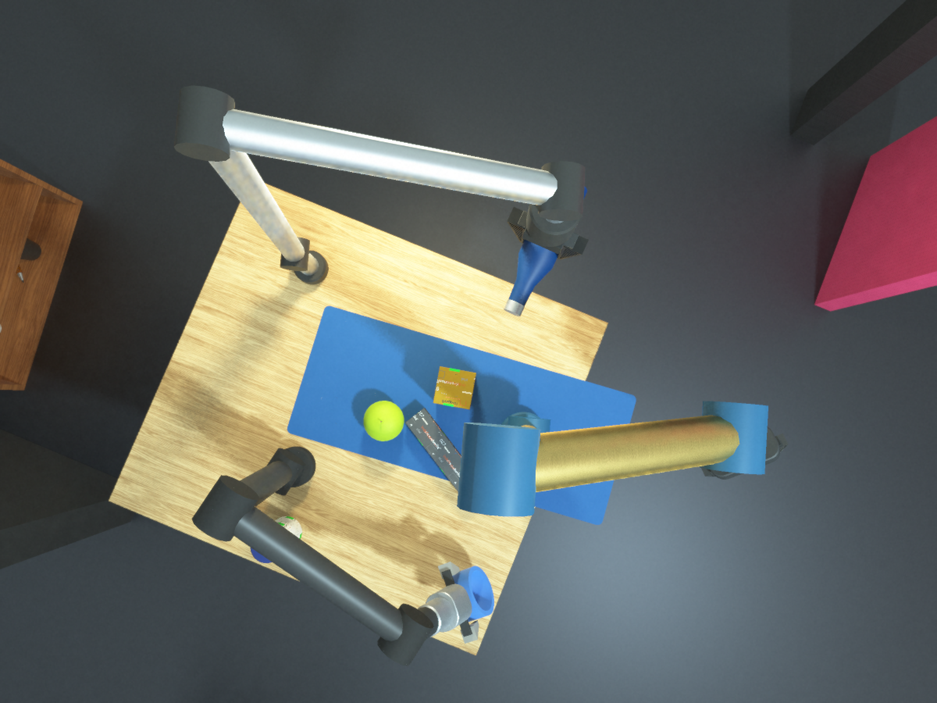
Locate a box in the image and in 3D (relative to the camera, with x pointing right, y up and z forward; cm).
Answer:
[436, 444], at (-6.5, -19.0, 142.4)

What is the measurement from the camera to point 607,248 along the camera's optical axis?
7.490 feet

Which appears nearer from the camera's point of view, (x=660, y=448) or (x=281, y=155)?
(x=281, y=155)

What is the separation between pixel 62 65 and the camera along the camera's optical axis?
2321 mm

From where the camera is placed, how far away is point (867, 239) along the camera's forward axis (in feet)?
6.863

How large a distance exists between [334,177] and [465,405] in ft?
4.104

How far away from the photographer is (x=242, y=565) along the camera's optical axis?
2.210 m

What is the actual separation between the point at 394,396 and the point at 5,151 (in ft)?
5.818

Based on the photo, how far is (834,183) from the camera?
2300 mm

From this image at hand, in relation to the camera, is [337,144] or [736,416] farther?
[736,416]

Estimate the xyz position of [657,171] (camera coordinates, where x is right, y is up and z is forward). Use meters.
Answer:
(0.622, 0.594, 2.301)

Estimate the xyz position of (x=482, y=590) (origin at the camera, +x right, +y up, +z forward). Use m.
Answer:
(0.028, -0.467, 1.365)

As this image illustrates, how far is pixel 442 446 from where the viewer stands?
4.670 feet

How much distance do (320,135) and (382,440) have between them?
80.2 centimetres

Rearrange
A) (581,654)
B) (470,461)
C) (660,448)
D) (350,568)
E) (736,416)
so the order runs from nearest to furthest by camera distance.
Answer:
1. (470,461)
2. (660,448)
3. (736,416)
4. (350,568)
5. (581,654)

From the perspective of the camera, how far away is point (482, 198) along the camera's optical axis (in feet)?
7.524

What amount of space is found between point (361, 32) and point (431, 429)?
1549 millimetres

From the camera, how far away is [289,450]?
1.425m
